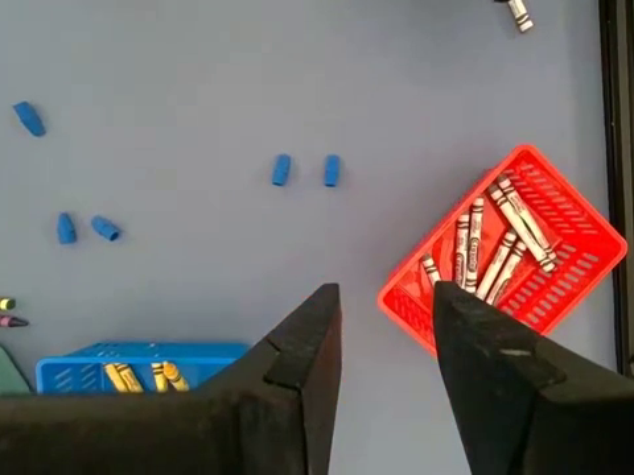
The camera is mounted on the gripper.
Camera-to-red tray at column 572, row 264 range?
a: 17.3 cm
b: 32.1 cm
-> b: 32.1 cm
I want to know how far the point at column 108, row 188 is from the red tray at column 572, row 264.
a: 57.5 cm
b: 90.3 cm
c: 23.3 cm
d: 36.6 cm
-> d: 36.6 cm
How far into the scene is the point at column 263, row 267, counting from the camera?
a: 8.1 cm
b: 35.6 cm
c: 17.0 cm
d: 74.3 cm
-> b: 35.6 cm
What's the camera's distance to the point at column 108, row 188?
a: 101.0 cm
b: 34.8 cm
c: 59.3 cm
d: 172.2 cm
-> b: 34.8 cm
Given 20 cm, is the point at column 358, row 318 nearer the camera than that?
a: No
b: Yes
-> a: No
